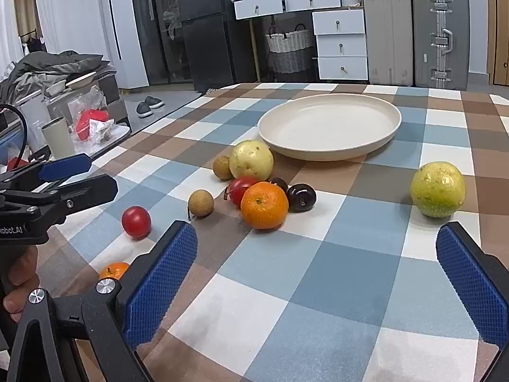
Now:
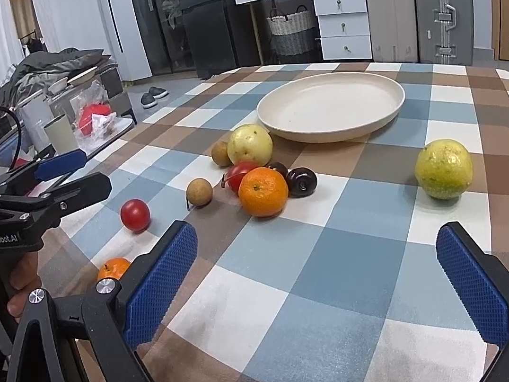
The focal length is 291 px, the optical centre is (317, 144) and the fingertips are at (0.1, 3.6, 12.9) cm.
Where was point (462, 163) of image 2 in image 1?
[455, 184]
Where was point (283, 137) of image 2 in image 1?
[283, 154]
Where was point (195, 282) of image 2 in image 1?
[196, 289]
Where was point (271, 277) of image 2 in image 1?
[271, 286]
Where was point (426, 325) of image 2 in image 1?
[419, 333]
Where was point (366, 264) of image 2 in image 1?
[362, 276]
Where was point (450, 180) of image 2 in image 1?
[444, 199]
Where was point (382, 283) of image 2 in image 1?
[377, 294]
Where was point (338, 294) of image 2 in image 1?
[336, 303]
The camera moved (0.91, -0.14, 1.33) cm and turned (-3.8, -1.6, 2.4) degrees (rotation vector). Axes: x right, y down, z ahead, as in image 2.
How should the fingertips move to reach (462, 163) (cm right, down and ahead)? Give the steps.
In image 1: (455, 184)
Lens distortion: too large to triangulate
Depth by eye ≈ 21.9 cm
Right of the camera ≈ 12.0 cm
Down from the camera ≈ 1.6 cm
Offset = (right, down, depth) - fingertips = (12.0, 1.6, 21.9) - (0.1, 3.6, 12.9) = (11.9, -2.0, 9.0) cm
Between the fingers? no
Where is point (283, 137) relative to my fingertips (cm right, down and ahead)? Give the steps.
In image 1: (283, 154)
Lens distortion: small
Corrected for the turn = (283, 154) rotated by (3.8, 1.6, -2.4) degrees = (291, 136)
Shift in x = 291 - 283 = 8 px, too small to triangulate
Depth by eye ≈ 35.9 cm
Right of the camera = (x - centre x) * depth / focal length = (283 - 317) * 35.9 / 291 = -4.2 cm
Down from the camera = (y - centre y) * depth / focal length = (137 - 144) * 35.9 / 291 = -0.9 cm
Offset = (right, down, depth) - fingertips = (-4.2, -0.9, 35.9) - (0.1, 3.6, 12.9) = (-4.3, -4.5, 23.0) cm
Between the fingers? no
